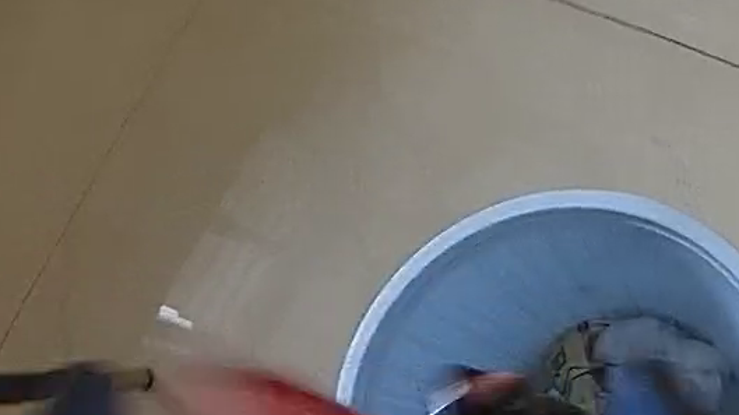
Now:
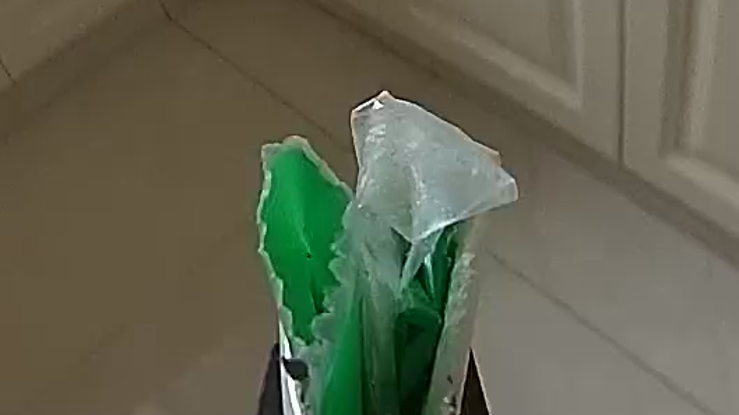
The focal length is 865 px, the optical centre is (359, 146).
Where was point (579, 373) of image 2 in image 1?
[589, 69]
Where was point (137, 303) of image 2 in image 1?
[95, 157]
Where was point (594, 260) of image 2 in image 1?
out of view
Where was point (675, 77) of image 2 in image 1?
out of view
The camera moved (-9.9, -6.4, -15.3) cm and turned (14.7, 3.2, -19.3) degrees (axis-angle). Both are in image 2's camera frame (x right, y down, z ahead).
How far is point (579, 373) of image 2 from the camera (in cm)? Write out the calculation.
Same point in image 1: (589, 69)
Lens distortion: too large to triangulate
Depth ≈ 92.7 cm
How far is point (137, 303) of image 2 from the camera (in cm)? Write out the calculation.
Same point in image 1: (95, 157)
Lens distortion: too large to triangulate
Depth ≈ 108.5 cm
